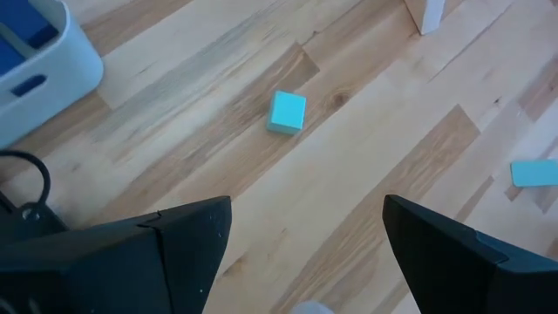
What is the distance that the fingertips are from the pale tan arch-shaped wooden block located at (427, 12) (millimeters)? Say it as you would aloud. three hundred twenty-one millimetres
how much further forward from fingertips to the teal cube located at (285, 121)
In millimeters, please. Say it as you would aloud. one hundred fifty-four millimetres
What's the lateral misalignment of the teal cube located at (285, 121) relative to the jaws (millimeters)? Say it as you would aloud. seven millimetres left
